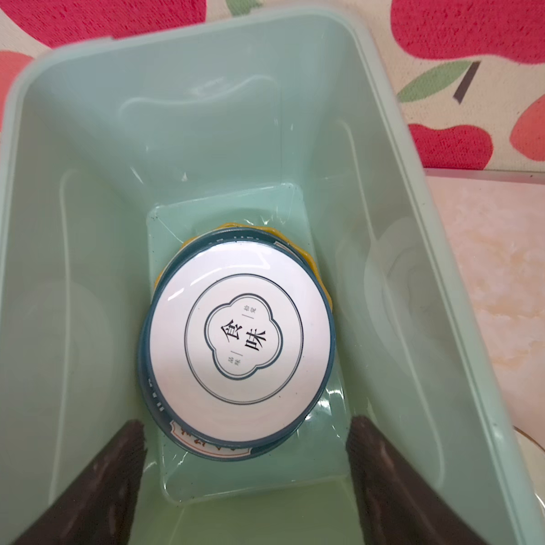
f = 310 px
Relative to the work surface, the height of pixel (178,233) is zero centimetres.
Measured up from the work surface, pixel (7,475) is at seventeen centimetres.
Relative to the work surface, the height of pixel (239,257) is five centimetres.
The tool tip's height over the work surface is twenty-five centimetres.
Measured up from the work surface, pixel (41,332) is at sixteen centimetres.
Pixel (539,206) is zero centimetres above the work surface.
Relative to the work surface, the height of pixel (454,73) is eleven centimetres.
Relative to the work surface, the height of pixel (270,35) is eighteen centimetres.
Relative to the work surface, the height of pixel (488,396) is nineteen centimetres.
